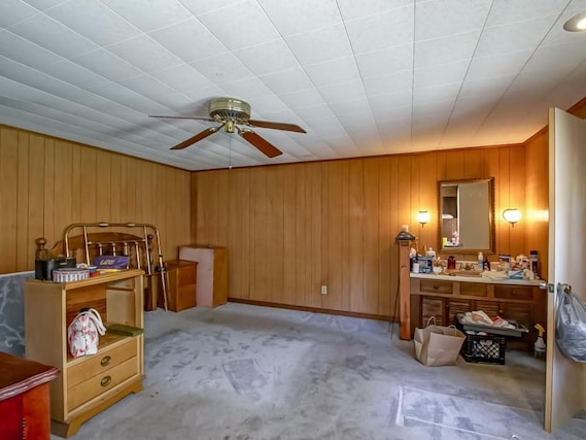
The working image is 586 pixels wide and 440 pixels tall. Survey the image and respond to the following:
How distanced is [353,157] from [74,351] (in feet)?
13.0

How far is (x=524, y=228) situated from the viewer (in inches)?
153

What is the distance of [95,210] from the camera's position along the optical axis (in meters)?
4.14

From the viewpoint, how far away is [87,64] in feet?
6.45

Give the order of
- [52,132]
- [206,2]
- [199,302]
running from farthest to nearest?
[199,302] > [52,132] > [206,2]

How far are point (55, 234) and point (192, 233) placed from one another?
2.41 meters

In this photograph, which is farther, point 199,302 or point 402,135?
point 199,302

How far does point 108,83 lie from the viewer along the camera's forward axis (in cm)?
224

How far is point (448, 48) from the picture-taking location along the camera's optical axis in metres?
1.84

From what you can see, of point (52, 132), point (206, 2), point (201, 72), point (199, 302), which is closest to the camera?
point (206, 2)

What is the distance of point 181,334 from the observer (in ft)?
12.6

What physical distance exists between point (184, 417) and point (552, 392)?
2.50 metres

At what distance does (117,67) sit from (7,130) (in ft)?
7.29

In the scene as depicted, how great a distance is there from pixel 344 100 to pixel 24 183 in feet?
11.6

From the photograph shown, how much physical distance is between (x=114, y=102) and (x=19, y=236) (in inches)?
80.4

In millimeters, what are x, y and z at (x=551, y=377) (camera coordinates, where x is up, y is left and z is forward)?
(-1033, -1691, 2110)

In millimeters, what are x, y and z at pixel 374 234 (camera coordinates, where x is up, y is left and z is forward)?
(-210, -1179, 4591)

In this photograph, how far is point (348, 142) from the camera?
3.92 meters

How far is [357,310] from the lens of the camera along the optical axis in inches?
184

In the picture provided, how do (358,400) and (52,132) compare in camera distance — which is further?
(52,132)

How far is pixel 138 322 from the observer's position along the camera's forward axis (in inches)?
103

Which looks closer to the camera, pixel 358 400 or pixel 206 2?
pixel 206 2

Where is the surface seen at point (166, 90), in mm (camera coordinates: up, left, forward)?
(986, 964, 2344)
